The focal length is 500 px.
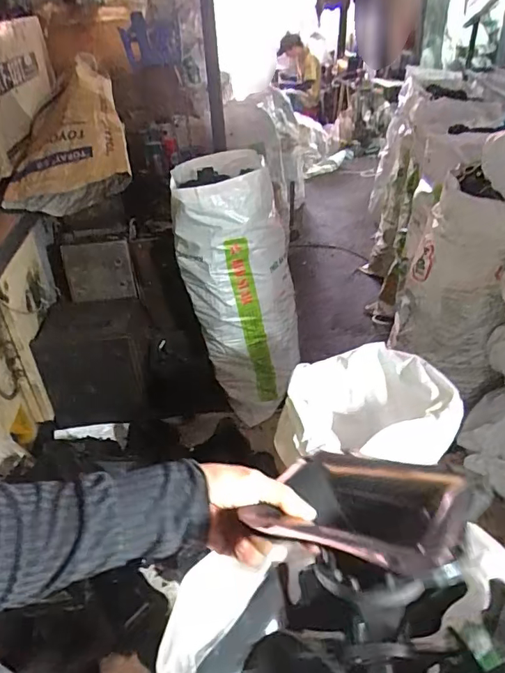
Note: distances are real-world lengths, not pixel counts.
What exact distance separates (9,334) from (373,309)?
1.701 m

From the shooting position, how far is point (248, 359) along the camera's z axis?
1.788 m

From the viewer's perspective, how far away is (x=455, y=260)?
5.068ft

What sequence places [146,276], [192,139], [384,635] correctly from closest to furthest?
[384,635] < [146,276] < [192,139]

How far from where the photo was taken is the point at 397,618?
551mm

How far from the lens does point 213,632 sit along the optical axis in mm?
484

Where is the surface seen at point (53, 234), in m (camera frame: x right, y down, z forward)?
(-0.884, -0.454, 2.166)

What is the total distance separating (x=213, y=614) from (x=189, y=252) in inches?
50.40

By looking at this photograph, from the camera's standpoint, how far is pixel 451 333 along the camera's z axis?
162.4 centimetres

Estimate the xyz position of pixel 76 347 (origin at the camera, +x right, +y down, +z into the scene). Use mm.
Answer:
(-615, 38, 1701)

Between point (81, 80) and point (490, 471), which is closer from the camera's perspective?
point (490, 471)

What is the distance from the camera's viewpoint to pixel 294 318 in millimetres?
1893

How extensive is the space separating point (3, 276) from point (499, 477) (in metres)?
1.622

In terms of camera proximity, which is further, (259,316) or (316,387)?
(259,316)

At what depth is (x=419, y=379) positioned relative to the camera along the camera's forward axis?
1072mm

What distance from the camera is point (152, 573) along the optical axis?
1418 millimetres

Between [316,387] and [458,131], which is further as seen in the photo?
[458,131]

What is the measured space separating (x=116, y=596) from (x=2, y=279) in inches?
39.42

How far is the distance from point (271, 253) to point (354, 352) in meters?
0.594

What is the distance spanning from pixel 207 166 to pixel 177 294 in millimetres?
528

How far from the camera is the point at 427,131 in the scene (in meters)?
2.329

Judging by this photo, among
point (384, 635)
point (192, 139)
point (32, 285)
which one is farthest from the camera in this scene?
point (192, 139)

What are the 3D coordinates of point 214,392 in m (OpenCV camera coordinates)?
(-0.148, 0.216, 1.900)
